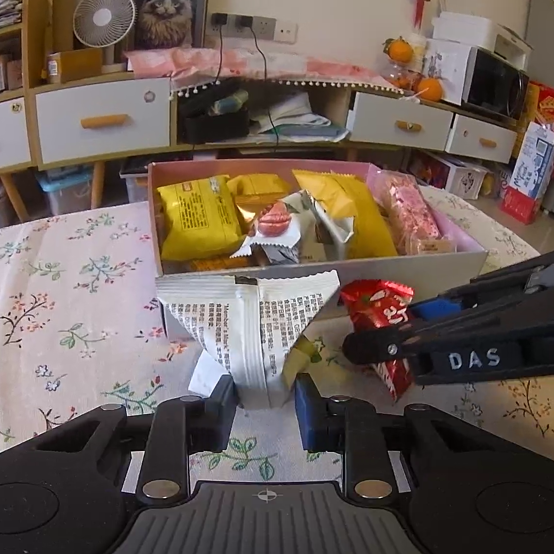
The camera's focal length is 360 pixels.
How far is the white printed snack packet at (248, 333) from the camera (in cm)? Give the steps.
Actual span ≈ 5.3 cm
Edges: (247, 278), (250, 409)
Span in pixels = √((250 − 247)² + (409 − 278)²) = 131 px
Depth = focal length × actual span ÷ span in pixels = 360 × 5.3 ÷ 131 = 14.6 cm
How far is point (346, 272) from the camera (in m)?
0.215
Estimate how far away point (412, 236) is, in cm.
26.1
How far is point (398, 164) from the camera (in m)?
1.526
